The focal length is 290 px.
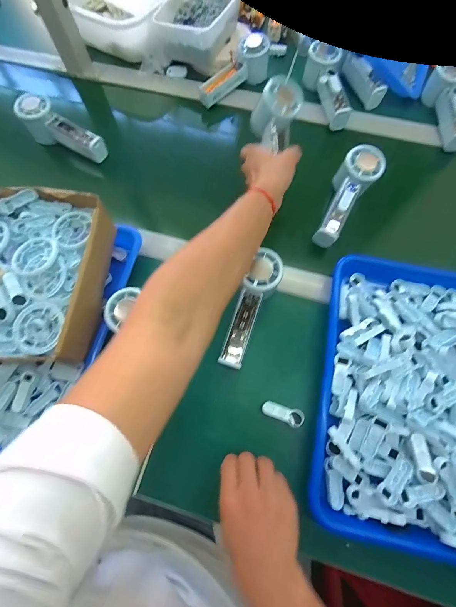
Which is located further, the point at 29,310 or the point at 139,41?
the point at 139,41

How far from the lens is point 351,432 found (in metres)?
0.342

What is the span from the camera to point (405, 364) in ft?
1.147

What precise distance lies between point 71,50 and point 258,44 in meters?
0.346

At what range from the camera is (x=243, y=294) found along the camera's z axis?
0.378 metres

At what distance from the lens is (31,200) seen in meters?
0.381

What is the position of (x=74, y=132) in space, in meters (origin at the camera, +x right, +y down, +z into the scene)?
(-0.262, -0.292, 0.497)

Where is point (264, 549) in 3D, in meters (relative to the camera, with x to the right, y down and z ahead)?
(0.032, 0.211, 0.250)

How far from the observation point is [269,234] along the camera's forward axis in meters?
0.647

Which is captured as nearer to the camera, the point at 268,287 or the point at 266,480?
the point at 266,480

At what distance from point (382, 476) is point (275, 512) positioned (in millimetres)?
141

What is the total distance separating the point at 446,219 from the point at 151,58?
41.82 inches

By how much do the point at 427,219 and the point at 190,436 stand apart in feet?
3.842

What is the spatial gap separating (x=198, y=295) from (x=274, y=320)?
0.191m

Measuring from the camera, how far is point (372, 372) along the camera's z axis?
1.125 feet

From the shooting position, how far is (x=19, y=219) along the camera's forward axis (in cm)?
37.9

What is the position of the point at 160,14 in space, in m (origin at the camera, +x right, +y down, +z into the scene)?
(-0.116, -0.496, 0.499)

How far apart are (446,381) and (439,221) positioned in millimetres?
964

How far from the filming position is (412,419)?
1.073ft

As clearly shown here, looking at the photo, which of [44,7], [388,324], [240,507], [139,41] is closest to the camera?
[240,507]

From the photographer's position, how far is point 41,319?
1.130 ft

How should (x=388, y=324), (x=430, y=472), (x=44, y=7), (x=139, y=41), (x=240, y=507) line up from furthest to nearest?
(x=139, y=41) → (x=44, y=7) → (x=388, y=324) → (x=430, y=472) → (x=240, y=507)

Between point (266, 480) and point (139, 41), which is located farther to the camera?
point (139, 41)
